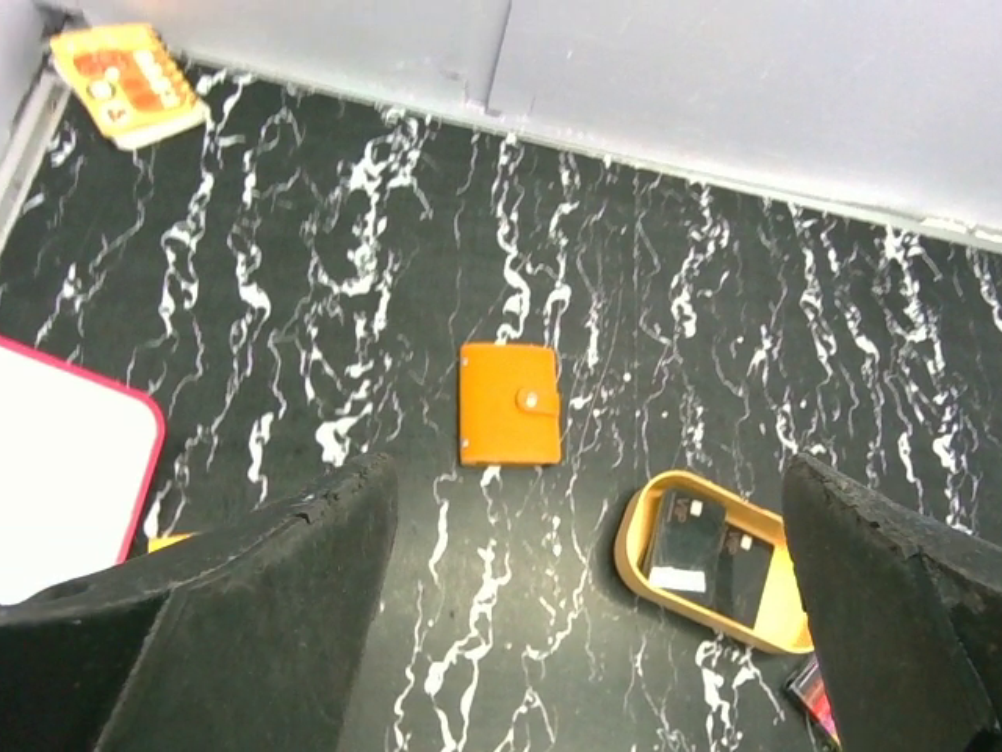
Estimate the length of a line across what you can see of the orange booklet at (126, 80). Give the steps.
Real size ~ 8.6 cm
Opposite edges: (86, 109), (166, 52)
Size in the image = sqrt((166 - 86)**2 + (109 - 52)**2) = 98 px
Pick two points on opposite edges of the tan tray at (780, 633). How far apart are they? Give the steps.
Real size ~ 11.2 cm
Opposite edges: (698, 623), (754, 505)
Size in the image = sqrt((754 - 698)**2 + (623 - 505)**2) = 131 px
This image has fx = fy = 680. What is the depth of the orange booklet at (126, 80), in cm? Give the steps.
Depth = focal length * real size / size in the image = 680 * 8.6 / 98 = 59.7 cm
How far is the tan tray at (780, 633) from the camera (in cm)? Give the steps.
Depth = focal length * real size / size in the image = 680 * 11.2 / 131 = 58.1 cm
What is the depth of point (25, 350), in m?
0.390
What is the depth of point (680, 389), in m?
0.643
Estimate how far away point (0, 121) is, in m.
0.542
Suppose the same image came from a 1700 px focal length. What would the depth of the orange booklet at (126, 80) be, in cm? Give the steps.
Depth = focal length * real size / size in the image = 1700 * 8.6 / 98 = 149.2 cm
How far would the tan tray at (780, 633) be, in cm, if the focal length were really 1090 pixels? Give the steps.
Depth = focal length * real size / size in the image = 1090 * 11.2 / 131 = 93.2 cm
